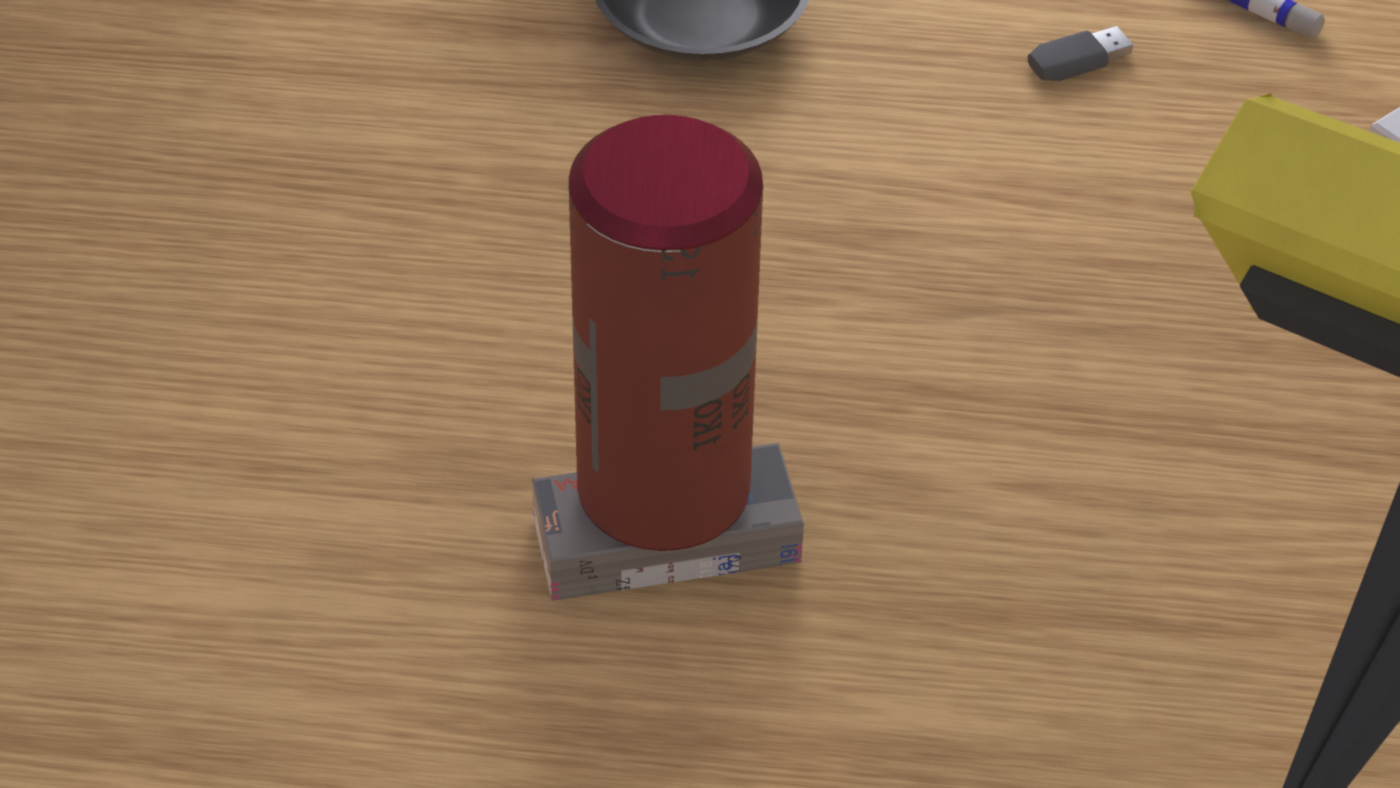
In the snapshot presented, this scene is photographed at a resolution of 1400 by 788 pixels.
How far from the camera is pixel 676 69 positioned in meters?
1.002

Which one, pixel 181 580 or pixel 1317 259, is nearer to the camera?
pixel 1317 259

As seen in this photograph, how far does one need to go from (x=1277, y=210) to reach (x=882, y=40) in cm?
46.7

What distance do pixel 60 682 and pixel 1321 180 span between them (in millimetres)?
424

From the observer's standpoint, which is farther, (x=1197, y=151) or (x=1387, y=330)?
(x=1197, y=151)

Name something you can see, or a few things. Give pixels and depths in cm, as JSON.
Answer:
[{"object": "can", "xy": [664, 328], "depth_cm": 74.4}]

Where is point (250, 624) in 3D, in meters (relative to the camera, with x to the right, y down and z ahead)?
(-0.136, 0.070, 0.823)

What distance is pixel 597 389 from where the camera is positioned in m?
0.774

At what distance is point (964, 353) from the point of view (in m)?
0.905

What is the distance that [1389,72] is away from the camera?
3.303 ft

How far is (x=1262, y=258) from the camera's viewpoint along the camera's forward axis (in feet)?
1.877

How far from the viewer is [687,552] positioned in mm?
827

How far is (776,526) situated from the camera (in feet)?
2.713

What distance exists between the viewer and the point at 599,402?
2.548 ft

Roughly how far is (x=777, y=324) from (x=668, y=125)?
175 mm

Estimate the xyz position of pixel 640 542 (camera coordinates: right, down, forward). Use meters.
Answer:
(-0.018, 0.044, 0.812)

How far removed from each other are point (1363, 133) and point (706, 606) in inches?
12.73

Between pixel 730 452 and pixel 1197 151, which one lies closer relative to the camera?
pixel 730 452
